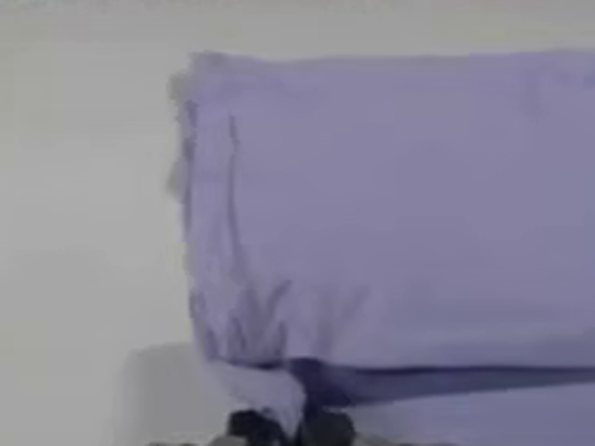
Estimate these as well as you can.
### How far from the spot at pixel (228,74) is the spot at pixel (219,233), in cm?
15.5 cm

### is the spot at pixel (219,233) closer than 70 cm to the camera
yes

### Say the depth of the spot at pixel (186,58). [cm]
47.6 cm

### How far away does the spot at pixel (150,418) sit from the point where this was shot, in cm?
24.2 cm

### How far from the spot at pixel (430,186) is the spot at pixel (150,418), in cm?
17.3 cm

### Measure how much further back the spot at pixel (228,74) is relative to the spot at pixel (259,380). [cm]
18.3 cm

### What is the distance between the camera and the spot at pixel (309,326), in cm?
27.4 cm

